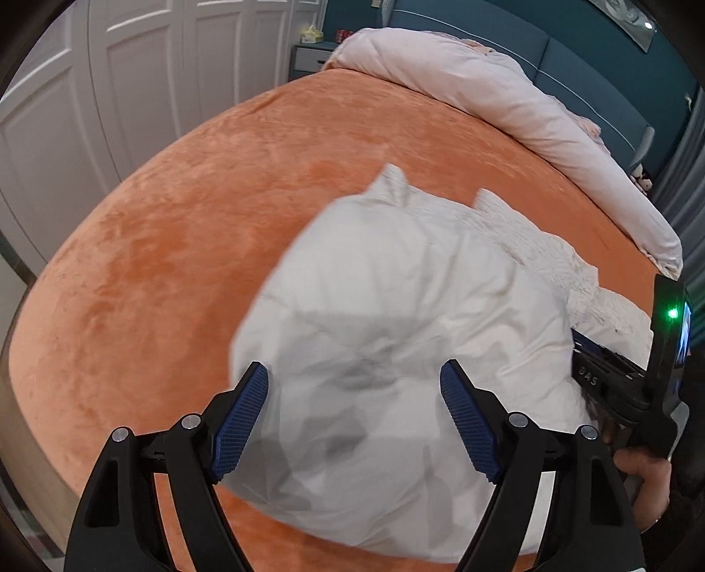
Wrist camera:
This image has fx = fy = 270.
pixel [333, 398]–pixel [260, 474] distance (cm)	5.5
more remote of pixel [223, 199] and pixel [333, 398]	pixel [223, 199]
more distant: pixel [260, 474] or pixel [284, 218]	pixel [284, 218]
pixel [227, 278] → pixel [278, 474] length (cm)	15.4
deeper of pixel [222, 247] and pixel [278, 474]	pixel [222, 247]
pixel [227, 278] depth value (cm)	20.4
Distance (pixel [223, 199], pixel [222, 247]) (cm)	6.6
